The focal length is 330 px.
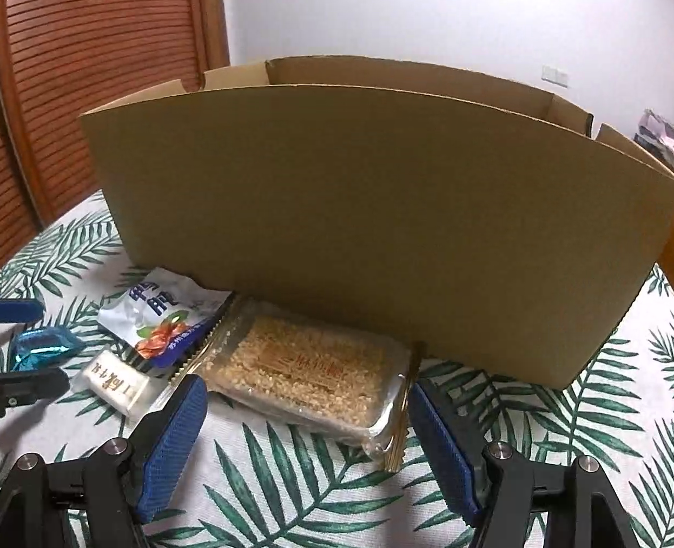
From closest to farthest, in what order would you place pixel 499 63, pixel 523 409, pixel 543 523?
pixel 543 523 → pixel 523 409 → pixel 499 63

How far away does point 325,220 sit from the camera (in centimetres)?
13.3

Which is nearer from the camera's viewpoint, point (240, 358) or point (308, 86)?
point (308, 86)

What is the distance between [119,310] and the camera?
0.539 feet

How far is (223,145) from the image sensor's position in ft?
0.409

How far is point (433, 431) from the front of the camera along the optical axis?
0.079 metres

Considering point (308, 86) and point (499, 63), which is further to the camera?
point (499, 63)

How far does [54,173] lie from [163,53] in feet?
1.647

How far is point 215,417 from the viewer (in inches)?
5.32

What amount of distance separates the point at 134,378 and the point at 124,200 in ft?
0.374

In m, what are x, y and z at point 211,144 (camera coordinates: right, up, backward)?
(-0.052, 0.056, -0.126)

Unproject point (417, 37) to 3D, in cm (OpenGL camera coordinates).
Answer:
(47.1, 129.3, -145.0)

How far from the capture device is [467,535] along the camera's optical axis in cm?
9.4

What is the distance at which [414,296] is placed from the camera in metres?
0.141

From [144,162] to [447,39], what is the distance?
6.204 feet

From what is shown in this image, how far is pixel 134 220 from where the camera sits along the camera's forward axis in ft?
0.608

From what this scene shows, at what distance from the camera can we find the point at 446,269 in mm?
126

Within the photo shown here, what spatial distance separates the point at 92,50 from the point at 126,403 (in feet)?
2.898

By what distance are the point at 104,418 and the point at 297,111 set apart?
16.6 cm

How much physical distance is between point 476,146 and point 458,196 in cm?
1.9

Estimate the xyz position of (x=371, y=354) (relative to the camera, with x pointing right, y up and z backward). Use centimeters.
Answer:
(1.5, -3.5, -14.2)

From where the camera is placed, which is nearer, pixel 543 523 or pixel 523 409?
pixel 543 523

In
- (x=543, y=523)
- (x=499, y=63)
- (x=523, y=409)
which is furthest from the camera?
(x=499, y=63)
